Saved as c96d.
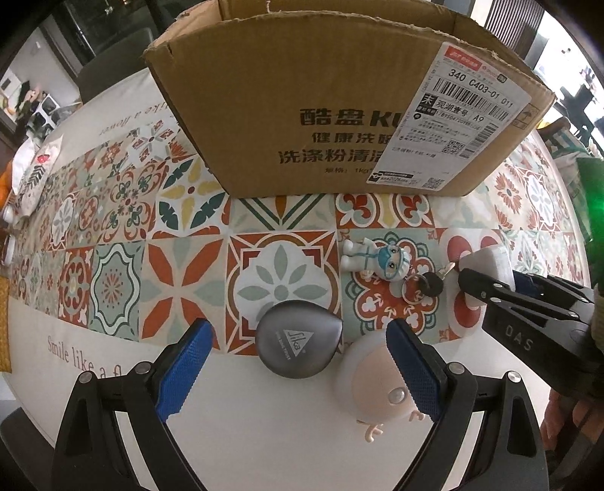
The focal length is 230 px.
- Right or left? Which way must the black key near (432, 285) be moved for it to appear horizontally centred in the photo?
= left
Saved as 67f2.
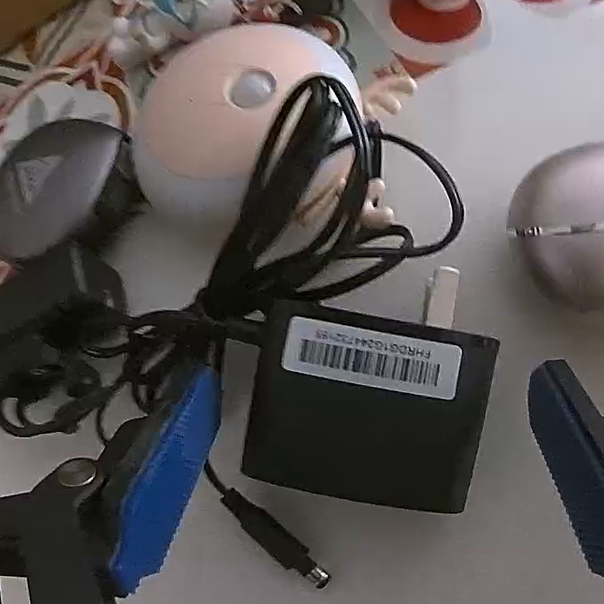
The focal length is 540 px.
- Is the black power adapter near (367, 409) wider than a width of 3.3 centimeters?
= yes
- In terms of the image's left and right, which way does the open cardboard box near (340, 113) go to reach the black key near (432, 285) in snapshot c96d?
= right
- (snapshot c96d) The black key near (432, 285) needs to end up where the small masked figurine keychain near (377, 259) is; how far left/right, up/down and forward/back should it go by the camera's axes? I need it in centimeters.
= 5.3 to the left, then 2.2 up, then 0.9 back
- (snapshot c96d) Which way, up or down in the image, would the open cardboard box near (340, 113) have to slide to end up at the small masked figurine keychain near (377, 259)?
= down
